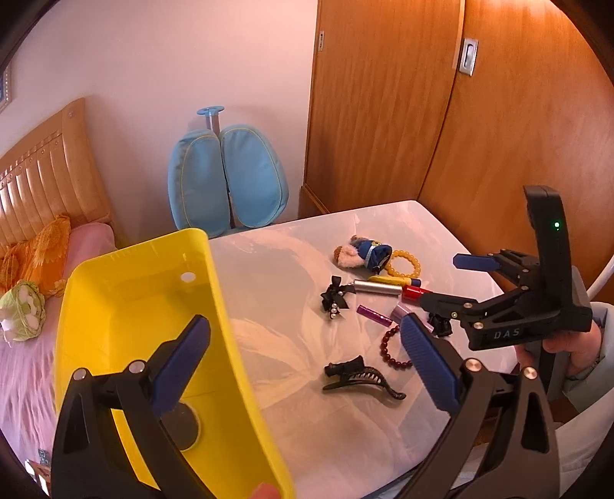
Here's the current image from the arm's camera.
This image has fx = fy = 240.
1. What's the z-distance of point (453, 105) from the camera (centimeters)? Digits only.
41.3
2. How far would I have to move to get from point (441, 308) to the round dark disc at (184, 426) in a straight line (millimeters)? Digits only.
299
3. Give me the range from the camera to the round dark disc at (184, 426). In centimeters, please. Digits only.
19.2
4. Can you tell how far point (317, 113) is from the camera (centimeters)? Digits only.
98.6
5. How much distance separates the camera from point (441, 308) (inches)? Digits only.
6.4
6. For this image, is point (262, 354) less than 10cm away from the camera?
no
